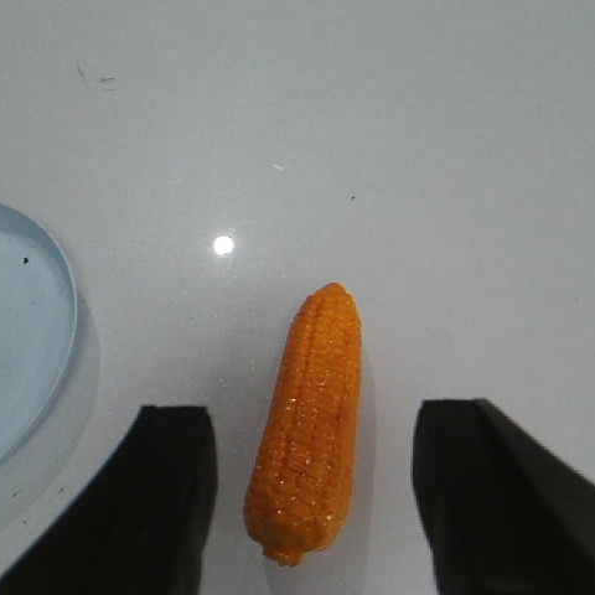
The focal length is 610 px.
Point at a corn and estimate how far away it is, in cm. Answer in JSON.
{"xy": [301, 477], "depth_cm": 25.4}
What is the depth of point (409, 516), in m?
0.30
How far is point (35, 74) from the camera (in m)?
0.44
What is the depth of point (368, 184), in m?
0.39
